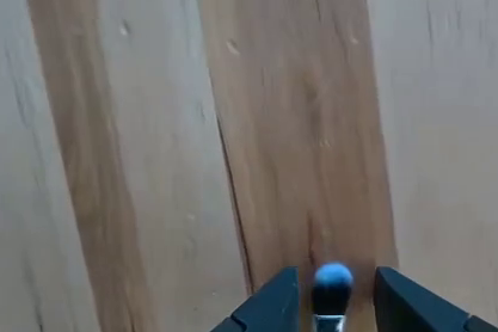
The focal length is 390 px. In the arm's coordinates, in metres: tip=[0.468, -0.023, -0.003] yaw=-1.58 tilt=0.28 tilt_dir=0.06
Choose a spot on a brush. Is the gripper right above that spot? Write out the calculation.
Brush: pixel (334, 280)
Where the gripper would land: (343, 279)
Offset right in the image ≈ -0.002 m
Offset up in the image ≈ 0.000 m
Image right, in the arm's axes = (cos(yaw), sin(yaw)) = (cos(-1.58), sin(-1.58)) = (-0.009, -1.000)
Image up, in the arm's axes = (-sin(yaw), cos(yaw)) = (1.000, -0.009)
Move = offset right × image right + offset up × image up = -0.002 × (-0.009, -1.000) + 0.000 × (1.000, -0.009) = (0.000, 0.002) m
New position = tip + move = (0.468, -0.023) + (0.000, 0.002) = (0.468, -0.021) m
Distance to move = √(0.000² + 0.002²) = 0.002 m
Lined up (within 0.02 m)? 0.002 < 0.02, so yes
